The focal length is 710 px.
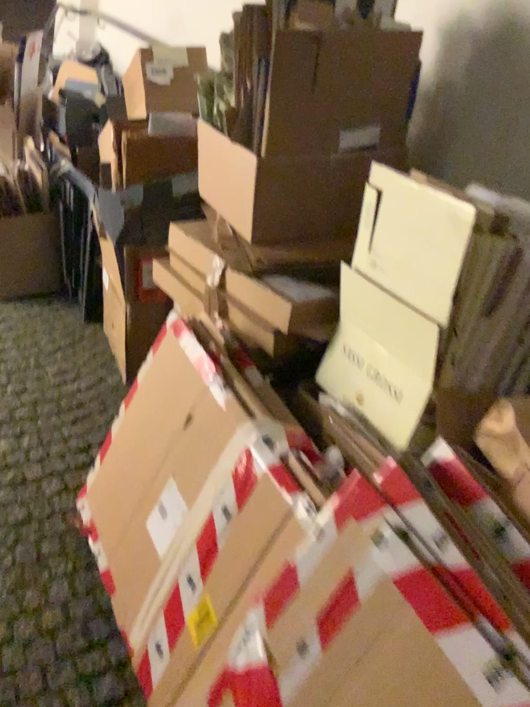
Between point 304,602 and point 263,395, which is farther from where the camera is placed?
point 263,395

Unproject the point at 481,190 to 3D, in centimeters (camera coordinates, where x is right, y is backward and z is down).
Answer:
(50, -164, -38)

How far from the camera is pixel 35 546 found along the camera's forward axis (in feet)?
5.75

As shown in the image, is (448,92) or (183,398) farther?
(448,92)

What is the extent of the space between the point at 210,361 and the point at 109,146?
1.56m

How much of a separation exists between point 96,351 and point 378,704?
207cm

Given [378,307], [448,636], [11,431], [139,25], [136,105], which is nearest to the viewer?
[448,636]

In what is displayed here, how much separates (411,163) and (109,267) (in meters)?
1.11

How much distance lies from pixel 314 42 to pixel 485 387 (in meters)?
0.76

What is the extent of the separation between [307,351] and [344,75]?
595 millimetres

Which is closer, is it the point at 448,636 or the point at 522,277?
the point at 448,636

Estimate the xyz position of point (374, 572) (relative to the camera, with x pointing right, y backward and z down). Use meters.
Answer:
(0.12, -0.76, 0.23)

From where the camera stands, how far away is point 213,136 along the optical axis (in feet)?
5.82

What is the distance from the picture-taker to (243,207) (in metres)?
1.60

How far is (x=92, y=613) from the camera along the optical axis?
161cm

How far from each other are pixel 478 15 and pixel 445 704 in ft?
4.75

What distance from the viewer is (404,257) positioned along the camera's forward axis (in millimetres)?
1296

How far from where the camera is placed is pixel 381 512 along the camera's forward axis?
80cm

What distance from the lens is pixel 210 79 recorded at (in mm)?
1817

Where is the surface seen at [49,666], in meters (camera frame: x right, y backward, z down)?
(-0.45, -1.47, 0.65)

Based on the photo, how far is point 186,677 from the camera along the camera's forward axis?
4.16ft

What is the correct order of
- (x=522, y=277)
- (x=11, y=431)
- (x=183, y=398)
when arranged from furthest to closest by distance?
(x=11, y=431) → (x=183, y=398) → (x=522, y=277)

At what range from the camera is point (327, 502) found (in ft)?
2.97
